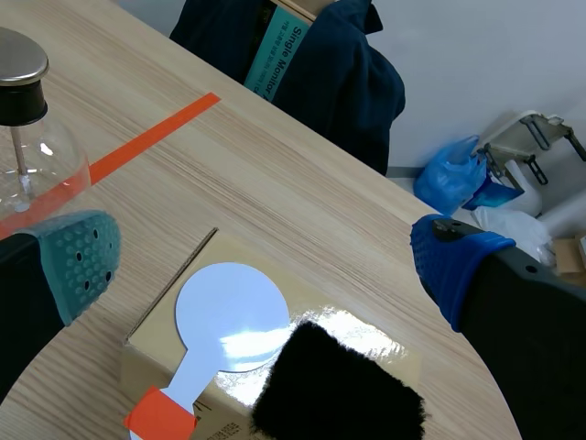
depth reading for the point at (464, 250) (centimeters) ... 9.1
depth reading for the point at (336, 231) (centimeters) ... 44.7
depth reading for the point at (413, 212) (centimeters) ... 53.8
